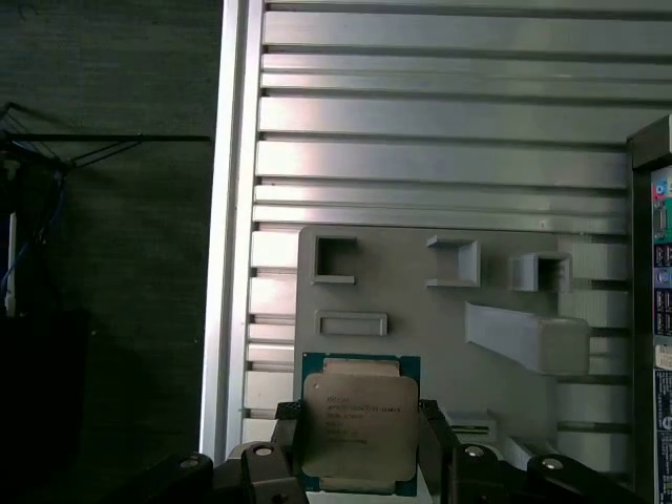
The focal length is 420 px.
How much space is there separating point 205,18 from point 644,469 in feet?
4.74

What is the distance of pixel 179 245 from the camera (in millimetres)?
1213

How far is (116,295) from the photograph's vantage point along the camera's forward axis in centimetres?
120.2

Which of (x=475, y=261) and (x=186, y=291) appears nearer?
(x=475, y=261)

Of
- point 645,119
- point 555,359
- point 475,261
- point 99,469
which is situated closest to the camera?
point 555,359

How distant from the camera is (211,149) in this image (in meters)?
1.23

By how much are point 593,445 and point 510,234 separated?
18.8cm

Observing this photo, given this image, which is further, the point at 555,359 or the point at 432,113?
the point at 432,113

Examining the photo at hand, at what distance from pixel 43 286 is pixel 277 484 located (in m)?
1.37

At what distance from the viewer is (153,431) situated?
1.17 m

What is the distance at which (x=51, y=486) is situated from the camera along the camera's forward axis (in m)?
1.16

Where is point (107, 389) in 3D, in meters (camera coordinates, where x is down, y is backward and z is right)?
(0.379, -1.179, -0.646)

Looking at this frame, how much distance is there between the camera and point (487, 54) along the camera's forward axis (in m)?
0.37

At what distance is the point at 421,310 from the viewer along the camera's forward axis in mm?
346

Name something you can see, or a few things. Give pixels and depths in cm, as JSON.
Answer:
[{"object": "cpu", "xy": [359, 424], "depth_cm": 15.2}, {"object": "grey fixture plate", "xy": [420, 314], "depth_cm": 34.6}]

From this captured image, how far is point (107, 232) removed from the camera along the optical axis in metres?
1.22

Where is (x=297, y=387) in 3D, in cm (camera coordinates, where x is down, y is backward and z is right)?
(10.9, -34.4, -3.0)

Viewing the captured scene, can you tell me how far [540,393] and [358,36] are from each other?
34.4 centimetres
